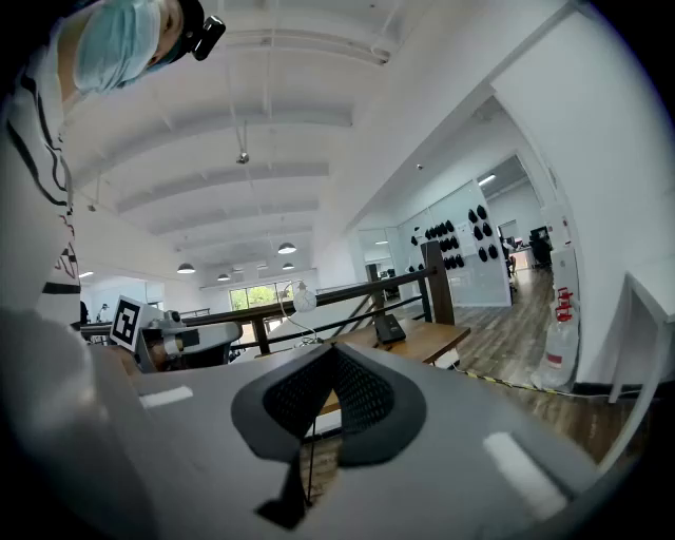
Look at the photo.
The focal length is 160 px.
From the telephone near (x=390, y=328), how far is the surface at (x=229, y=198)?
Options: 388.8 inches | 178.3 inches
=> 178.3 inches
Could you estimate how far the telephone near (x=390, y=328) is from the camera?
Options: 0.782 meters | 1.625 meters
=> 0.782 meters
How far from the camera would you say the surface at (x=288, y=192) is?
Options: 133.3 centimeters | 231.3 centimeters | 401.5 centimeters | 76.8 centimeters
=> 401.5 centimeters
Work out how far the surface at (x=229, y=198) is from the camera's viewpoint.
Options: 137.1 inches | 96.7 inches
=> 137.1 inches
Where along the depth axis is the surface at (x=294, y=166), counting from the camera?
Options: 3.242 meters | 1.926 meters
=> 3.242 meters
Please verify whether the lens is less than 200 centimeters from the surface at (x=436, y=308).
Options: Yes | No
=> Yes
